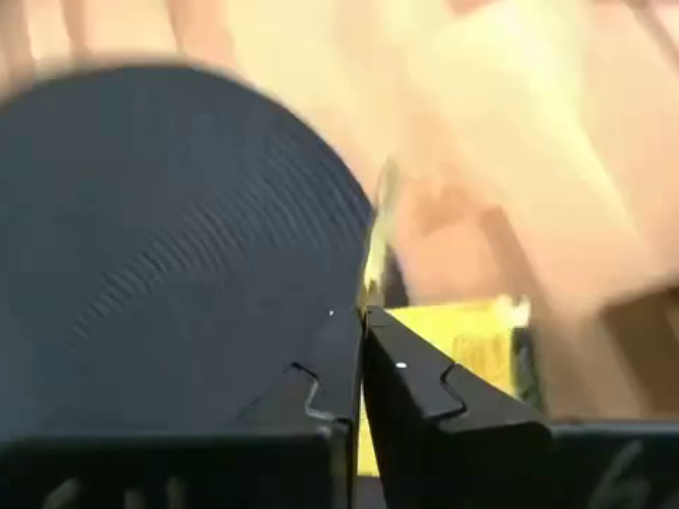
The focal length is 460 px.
| which farther point (139, 65) or point (501, 290) | point (139, 65) |
| real distance point (569, 201) to point (416, 47) | 103 millimeters |
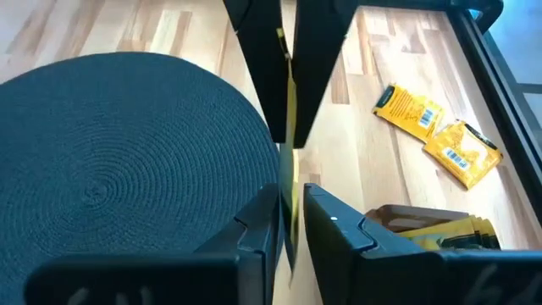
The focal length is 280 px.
| which farther point (88, 235) or point (102, 130) | point (102, 130) |
| real distance point (88, 235) to point (102, 130) | 115 millimeters |
